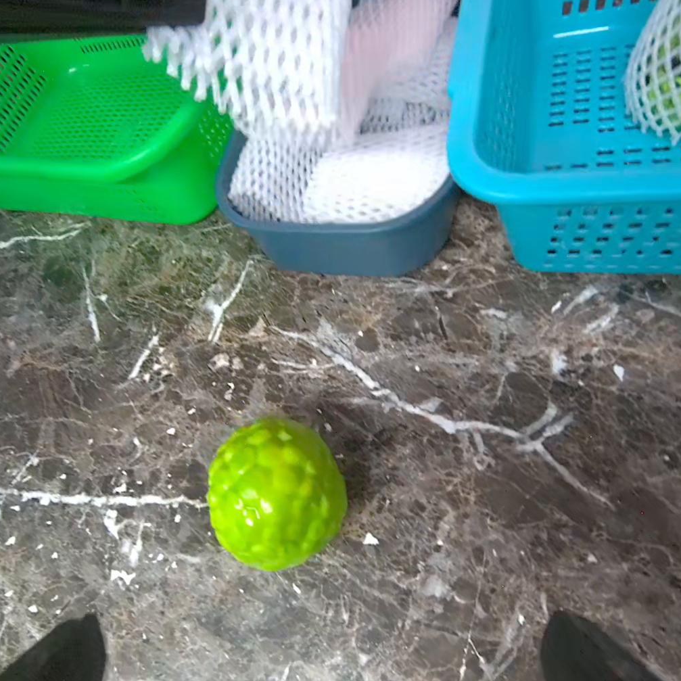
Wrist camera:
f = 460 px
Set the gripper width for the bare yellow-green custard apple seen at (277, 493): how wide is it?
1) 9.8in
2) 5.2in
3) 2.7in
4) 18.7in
3
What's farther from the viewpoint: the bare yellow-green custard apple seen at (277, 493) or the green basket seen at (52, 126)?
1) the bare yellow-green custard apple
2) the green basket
2
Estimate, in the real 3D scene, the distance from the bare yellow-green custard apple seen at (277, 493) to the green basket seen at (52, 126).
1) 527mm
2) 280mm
1
